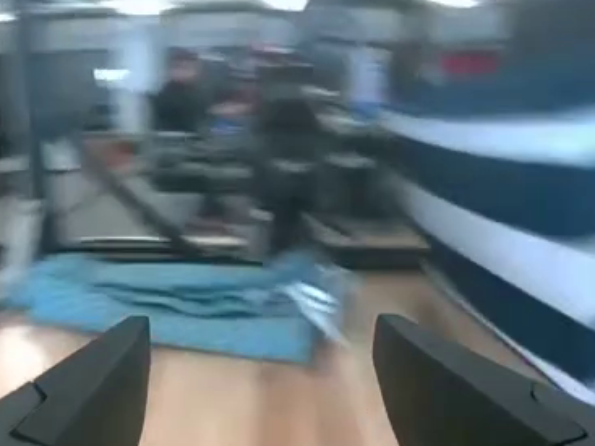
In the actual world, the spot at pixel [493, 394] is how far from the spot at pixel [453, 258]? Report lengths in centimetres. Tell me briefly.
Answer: The distance is about 58.7 centimetres.
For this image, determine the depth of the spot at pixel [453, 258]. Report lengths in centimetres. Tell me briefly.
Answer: I'd estimate 64.2 centimetres.
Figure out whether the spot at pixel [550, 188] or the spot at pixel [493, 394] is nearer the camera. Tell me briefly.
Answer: The spot at pixel [493, 394] is in front.
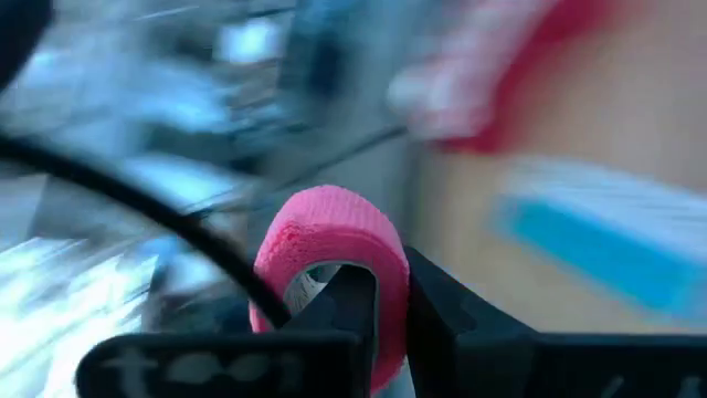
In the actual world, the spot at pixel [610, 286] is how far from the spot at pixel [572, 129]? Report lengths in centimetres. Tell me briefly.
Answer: The distance is about 17.8 centimetres.
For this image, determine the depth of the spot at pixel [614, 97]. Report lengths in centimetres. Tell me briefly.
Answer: I'd estimate 36.8 centimetres.
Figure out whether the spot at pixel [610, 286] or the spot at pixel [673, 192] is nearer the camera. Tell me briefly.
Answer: The spot at pixel [673, 192] is in front.
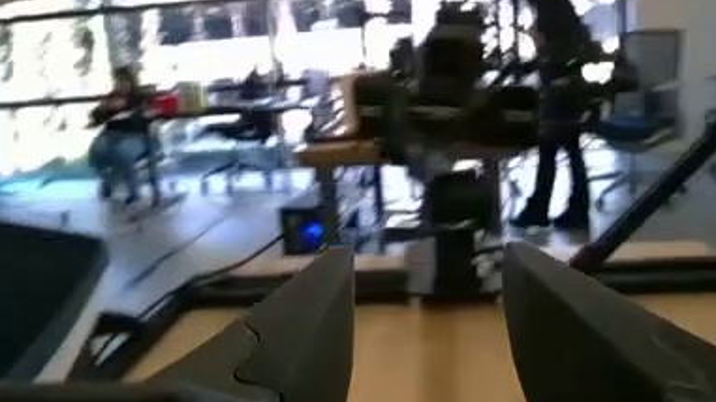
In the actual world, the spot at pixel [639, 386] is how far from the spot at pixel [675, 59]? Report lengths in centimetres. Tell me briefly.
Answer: The distance is about 445.7 centimetres.
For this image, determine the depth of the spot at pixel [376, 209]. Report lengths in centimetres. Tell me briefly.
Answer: I'd estimate 318.8 centimetres.
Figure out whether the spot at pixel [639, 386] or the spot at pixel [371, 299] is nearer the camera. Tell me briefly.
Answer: The spot at pixel [639, 386] is in front.
